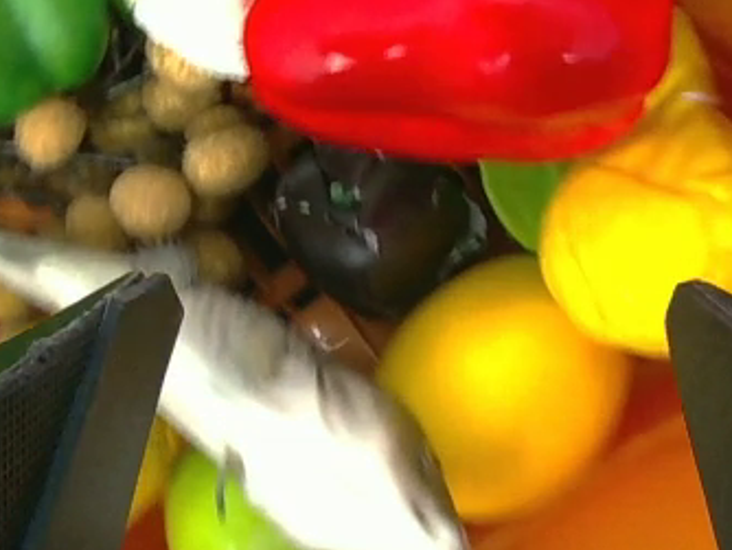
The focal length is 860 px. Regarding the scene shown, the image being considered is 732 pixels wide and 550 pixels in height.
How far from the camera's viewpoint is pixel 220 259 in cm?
27.5

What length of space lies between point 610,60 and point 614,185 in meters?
0.043

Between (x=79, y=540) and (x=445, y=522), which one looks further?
(x=445, y=522)

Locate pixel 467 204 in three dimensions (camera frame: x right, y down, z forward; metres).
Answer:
(0.031, -0.022, 0.263)

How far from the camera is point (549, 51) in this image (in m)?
0.155

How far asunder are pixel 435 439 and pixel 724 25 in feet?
0.421

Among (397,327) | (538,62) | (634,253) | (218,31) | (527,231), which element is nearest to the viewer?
(538,62)

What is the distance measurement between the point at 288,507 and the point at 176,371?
0.142 ft

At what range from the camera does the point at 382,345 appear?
0.288 meters

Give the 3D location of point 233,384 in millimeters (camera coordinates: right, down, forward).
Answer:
(-32, 26, 216)

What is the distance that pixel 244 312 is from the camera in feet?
0.748

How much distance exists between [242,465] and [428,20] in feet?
0.389

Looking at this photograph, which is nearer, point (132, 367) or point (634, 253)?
point (132, 367)

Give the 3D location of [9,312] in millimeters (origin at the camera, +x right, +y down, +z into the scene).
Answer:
(-115, 11, 291)

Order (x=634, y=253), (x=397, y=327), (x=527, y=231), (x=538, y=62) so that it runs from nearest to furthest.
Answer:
(x=538, y=62), (x=634, y=253), (x=527, y=231), (x=397, y=327)

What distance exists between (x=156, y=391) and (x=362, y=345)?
14.6 centimetres

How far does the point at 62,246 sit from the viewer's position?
0.821 feet

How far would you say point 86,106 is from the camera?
0.269 metres

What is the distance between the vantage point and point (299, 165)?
0.867 feet

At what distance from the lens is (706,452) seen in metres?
0.130

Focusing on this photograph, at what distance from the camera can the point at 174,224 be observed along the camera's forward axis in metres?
0.263

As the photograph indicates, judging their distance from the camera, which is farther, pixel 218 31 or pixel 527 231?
pixel 527 231
